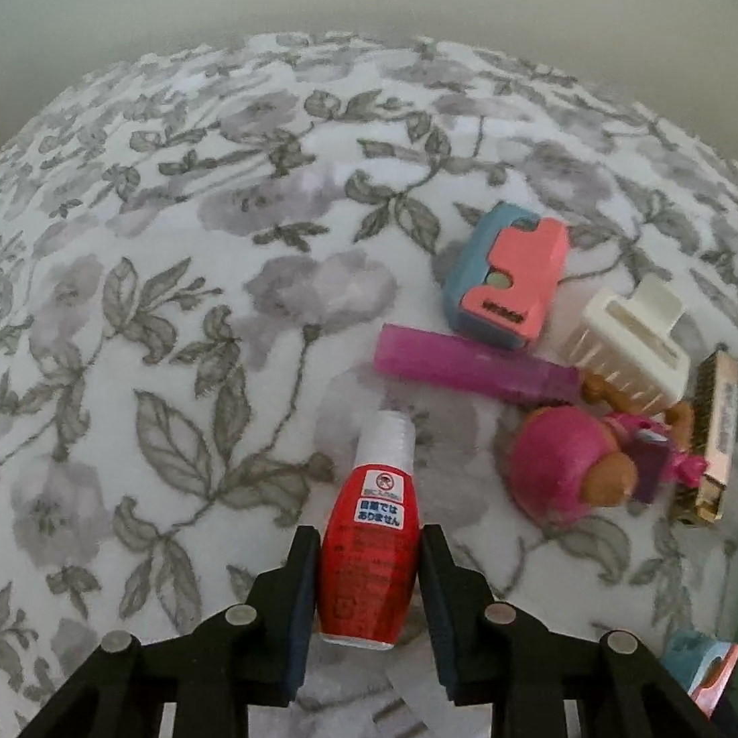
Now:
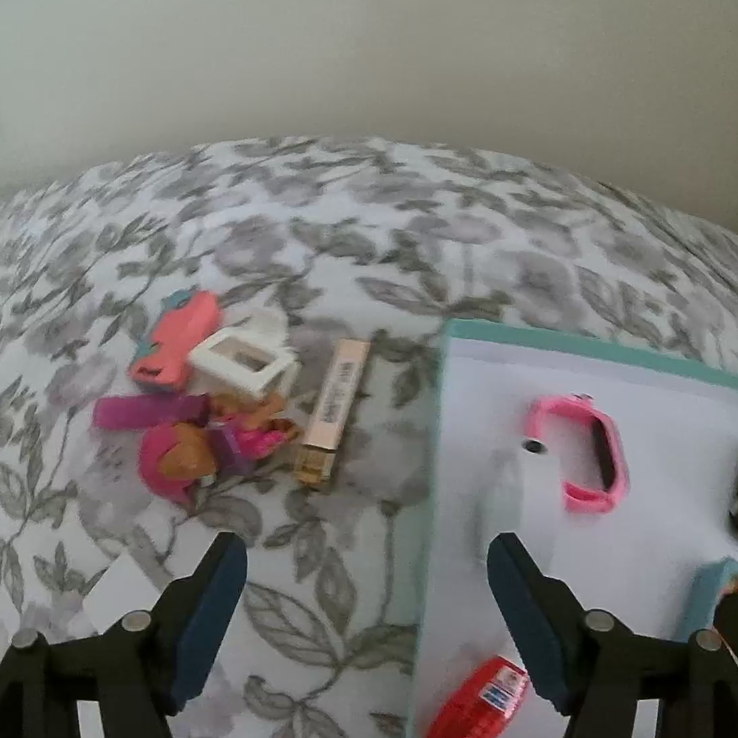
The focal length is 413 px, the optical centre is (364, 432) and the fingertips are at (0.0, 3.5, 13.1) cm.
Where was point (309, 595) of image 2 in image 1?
[658, 641]
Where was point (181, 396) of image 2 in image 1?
[530, 358]
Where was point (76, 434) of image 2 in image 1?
[327, 373]
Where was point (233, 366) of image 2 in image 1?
[645, 350]
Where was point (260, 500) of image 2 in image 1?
[630, 525]
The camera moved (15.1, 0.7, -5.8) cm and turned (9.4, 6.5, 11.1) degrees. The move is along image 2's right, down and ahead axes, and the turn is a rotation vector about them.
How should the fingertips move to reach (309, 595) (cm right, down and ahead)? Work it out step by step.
Same point in image 1: (658, 641)
Lens distortion: too large to triangulate
Depth ≈ 18.1 cm
Right of the camera ≈ -2.6 cm
Down from the camera ≈ 7.6 cm
Offset = (right, down, depth) - fingertips = (-2.6, 7.6, 18.1) - (0.0, 3.5, 13.1) = (-2.6, 4.1, 5.0) cm
Is that point where the fingertips would close? no
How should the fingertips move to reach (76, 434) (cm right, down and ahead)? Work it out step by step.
Same point in image 1: (327, 373)
Lens distortion: too large to triangulate
Depth ≈ 22.0 cm
Right of the camera ≈ -18.6 cm
Down from the camera ≈ 0.1 cm
Offset = (right, down, depth) - fingertips = (-18.6, 0.1, 22.0) - (0.0, 3.5, 13.1) = (-18.6, -3.4, 8.9) cm
Is that point where the fingertips would close? no
